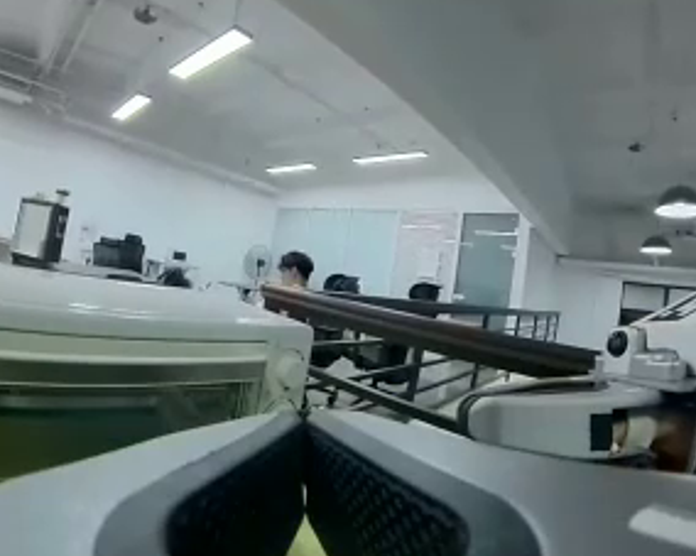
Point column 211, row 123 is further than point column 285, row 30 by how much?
2.28 meters.

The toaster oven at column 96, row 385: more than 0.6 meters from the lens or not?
No.

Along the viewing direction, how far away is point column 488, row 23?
2.18 meters.

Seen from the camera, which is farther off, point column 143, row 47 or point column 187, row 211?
Point column 187, row 211.

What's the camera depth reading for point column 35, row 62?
3.57 meters.

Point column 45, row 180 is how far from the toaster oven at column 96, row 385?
6.14 meters.

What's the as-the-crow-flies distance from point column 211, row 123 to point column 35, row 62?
2.95 meters.

